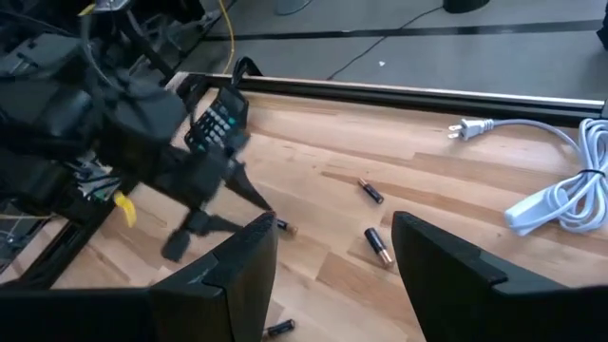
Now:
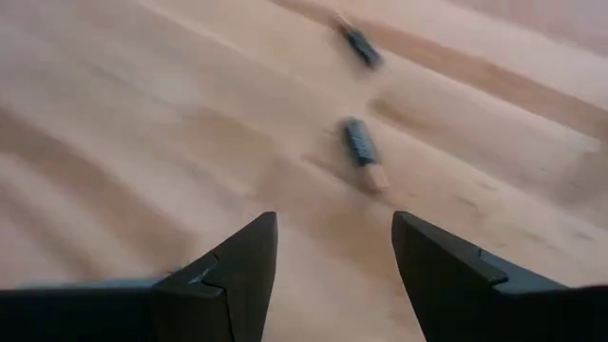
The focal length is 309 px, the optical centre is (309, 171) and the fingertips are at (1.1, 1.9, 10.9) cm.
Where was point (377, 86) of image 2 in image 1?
[383, 211]
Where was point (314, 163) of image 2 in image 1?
[353, 256]
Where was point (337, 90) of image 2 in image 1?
[362, 215]
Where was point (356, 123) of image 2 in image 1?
[373, 229]
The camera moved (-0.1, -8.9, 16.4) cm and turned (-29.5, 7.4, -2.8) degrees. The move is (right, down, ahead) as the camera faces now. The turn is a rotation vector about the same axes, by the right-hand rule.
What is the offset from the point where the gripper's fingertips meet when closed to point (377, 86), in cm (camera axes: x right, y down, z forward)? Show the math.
In image 1: (383, 211)
Lens distortion: small
Without the rotation = (383, 211) rotated by (29.5, -7.4, 2.8) degrees = (346, 49)
Disparity in y = 49 - 86 = -37 px
Pixels from centre = 49 - 171 = -122 px
Depth = (focal length * move down - pixels from centre * move ahead) / disparity = (309 * (-8.9) - (-122) * 16.4) / (-37) = (-2750.1 - (-2000.8)) / (-37) = -749.3 / (-37) = 20.3 cm
Right of the camera = (x - centre x) * depth / focal length = (377 - 309) * 20.3 / 309 = 4.5 cm
Down from the camera = (y - centre y) * depth / focal length = (86 - 171) * 20.3 / 309 = -5.6 cm
Offset = (right, down, depth) - fingertips = (4.5, -5.6, 20.3) - (1.1, 1.9, 10.9) = (3.4, -7.5, 9.4) cm
Between the fingers? no
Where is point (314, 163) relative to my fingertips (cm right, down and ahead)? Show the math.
In image 1: (353, 256)
Lens distortion: small
Without the rotation = (353, 256) rotated by (29.5, -7.4, 2.8) degrees = (312, 94)
Disparity in y = 94 - 163 = -69 px
Pixels from centre = 94 - 171 = -77 px
Depth = (focal length * move down - pixels from centre * move ahead) / disparity = (309 * (-8.9) - (-77) * 16.4) / (-69) = (-2750.1 - (-1262.8)) / (-69) = -1487.3 / (-69) = 21.6 cm
Right of the camera = (x - centre x) * depth / focal length = (314 - 309) * 21.6 / 309 = 0.3 cm
Down from the camera = (y - centre y) * depth / focal length = (163 - 171) * 21.6 / 309 = -0.6 cm
Offset = (right, down, depth) - fingertips = (0.3, -0.6, 21.6) - (1.1, 1.9, 10.9) = (-0.8, -2.5, 10.7) cm
Between the fingers? no
